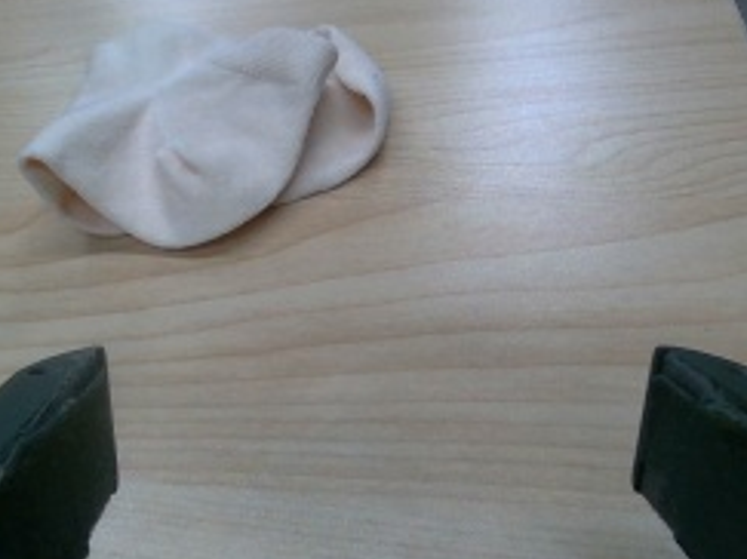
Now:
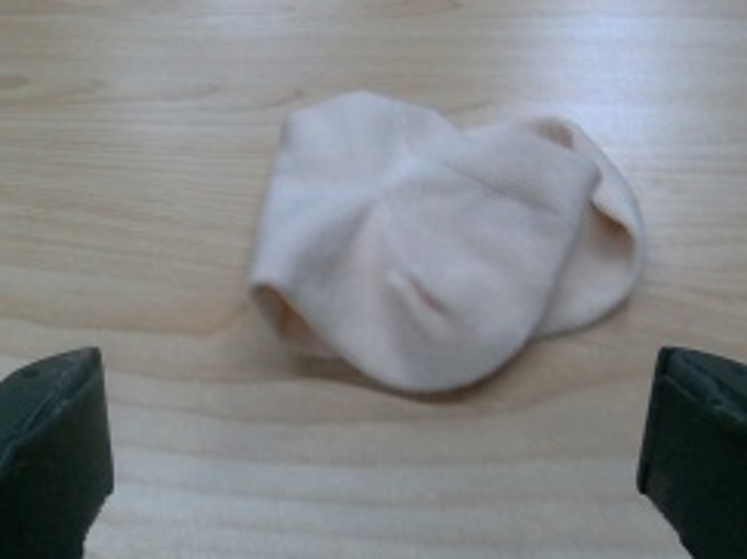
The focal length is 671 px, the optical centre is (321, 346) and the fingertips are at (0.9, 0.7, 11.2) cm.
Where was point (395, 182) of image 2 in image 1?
[169, 82]
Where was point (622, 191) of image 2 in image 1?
[363, 67]
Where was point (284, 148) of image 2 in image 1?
[87, 75]
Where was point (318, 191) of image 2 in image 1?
[103, 97]
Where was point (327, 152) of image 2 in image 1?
[118, 69]
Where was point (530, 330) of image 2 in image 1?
[281, 184]
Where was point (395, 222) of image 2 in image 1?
[166, 112]
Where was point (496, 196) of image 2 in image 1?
[253, 81]
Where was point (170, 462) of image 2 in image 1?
out of view
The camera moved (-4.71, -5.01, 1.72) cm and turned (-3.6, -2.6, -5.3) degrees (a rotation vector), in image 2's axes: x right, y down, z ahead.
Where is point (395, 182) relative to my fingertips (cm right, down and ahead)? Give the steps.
Match in image 1: (169, 82)
Lens distortion: small
Without the rotation = (169, 82) rotated by (3.6, 2.6, 5.3) degrees = (224, 23)
Disparity in x = 224 - 395 = -171 px
Pixels from centre = 224 - 321 = -97 px
Depth = (focal length * move right - pixels from centre * move ahead) / disparity = (671 * (-4.71) - (-97) * 1.72) / (-171) = (-3160.41 - (-166.84)) / (-171) = -2993.57 / (-171) = 17.5 cm
Right of the camera = (x - centre x) * depth / focal length = (395 - 321) * 17.5 / 671 = 1.9 cm
Down from the camera = (y - centre y) * depth / focal length = (182 - 346) * 17.5 / 671 = -4.3 cm
From the fingertips = (right, down, depth) - fingertips = (1.9, -4.3, 17.5) - (0.9, 0.7, 11.2) = (1.0, -5.0, 6.3) cm
If I closed now, would that point be between the fingertips? no
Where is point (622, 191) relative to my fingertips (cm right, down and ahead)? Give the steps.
Match in image 1: (363, 67)
Lens distortion: small
Without the rotation = (363, 67) rotated by (3.6, 2.6, 5.3) degrees = (424, 21)
Disparity in x = 424 - 622 = -198 px
Pixels from centre = 424 - 321 = 103 px
Depth = (focal length * move right - pixels from centre * move ahead) / disparity = (671 * (-4.71) - 103 * 1.72) / (-198) = (-3160.41 - 177.16) / (-198) = -3337.57 / (-198) = 16.9 cm
Right of the camera = (x - centre x) * depth / focal length = (622 - 321) * 16.9 / 671 = 7.6 cm
Down from the camera = (y - centre y) * depth / focal length = (191 - 346) * 16.9 / 671 = -3.9 cm
From the fingertips = (right, down, depth) - fingertips = (7.6, -3.9, 16.9) - (0.9, 0.7, 11.2) = (6.7, -4.6, 5.7) cm
If I closed now, would that point be between the fingertips? no
